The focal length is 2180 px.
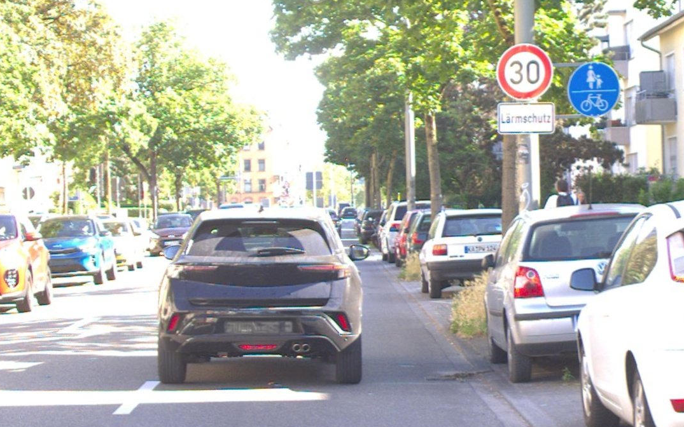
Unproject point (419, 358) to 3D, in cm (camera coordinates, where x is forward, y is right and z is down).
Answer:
(2161, 77, 143)

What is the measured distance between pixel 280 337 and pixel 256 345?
0.24 metres

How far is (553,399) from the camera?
16.9 metres

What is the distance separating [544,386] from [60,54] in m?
40.6

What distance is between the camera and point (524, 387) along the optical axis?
1801 centimetres

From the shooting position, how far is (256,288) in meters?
18.0

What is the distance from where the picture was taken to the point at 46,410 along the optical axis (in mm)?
16540

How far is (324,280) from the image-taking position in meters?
18.1

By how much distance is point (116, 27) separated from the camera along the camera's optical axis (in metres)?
60.2

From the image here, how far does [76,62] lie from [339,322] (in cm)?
4102

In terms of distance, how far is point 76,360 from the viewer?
21.3 metres

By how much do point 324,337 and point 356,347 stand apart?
0.29 meters

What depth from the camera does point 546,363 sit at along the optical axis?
18.3 meters

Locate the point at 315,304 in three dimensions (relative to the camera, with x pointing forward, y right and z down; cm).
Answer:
(1818, -22, 75)

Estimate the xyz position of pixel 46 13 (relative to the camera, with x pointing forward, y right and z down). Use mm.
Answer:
(59460, -8018, -5401)

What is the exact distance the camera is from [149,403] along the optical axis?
669 inches

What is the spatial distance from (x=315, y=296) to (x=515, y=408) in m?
2.35

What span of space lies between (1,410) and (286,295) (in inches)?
105
